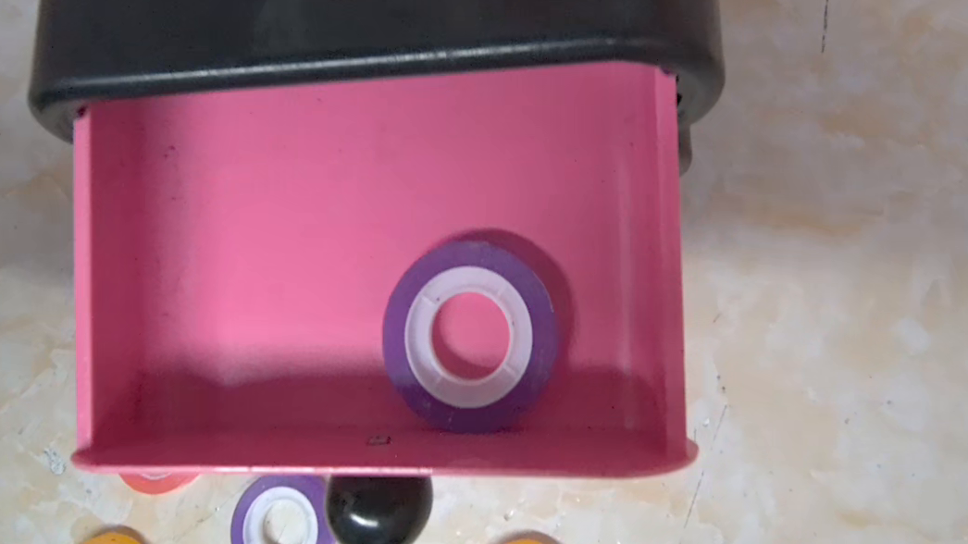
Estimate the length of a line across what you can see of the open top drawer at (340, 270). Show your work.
True size ≈ 17.6 cm
Opposite edges: (75, 271), (680, 270)
Size in the image = √((680 − 75)² + (271 − 270)²) = 605 px
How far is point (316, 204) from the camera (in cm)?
20.5
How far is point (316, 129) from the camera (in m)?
0.206
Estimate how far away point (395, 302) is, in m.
0.196
